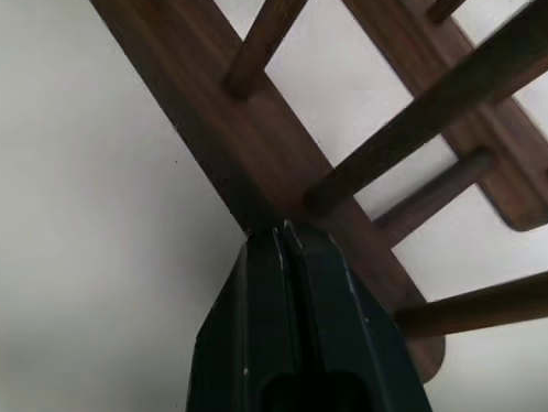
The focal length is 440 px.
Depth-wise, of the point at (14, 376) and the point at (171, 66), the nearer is the point at (14, 376).
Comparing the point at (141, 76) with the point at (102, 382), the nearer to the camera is the point at (102, 382).
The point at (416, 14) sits 6.2 in from the camera.
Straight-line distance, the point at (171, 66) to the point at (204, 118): 0.7 in.
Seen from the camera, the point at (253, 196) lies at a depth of 4.4 in.
